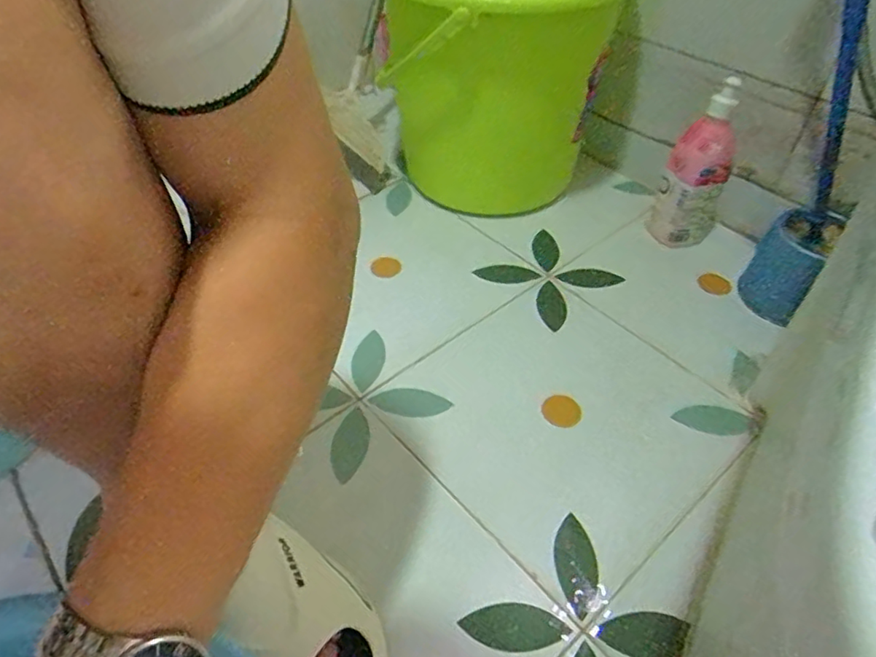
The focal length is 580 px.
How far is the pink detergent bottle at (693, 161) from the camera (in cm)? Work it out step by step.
Opposite edges: (731, 75), (672, 248)
Actual span ~ 23.1 cm
Span in the image = sqrt((731 - 672)**2 + (248 - 75)**2) = 183 px
Distance from the camera = focal length * actual span / span in the image = 580 * 23.1 / 183 = 73.2 cm
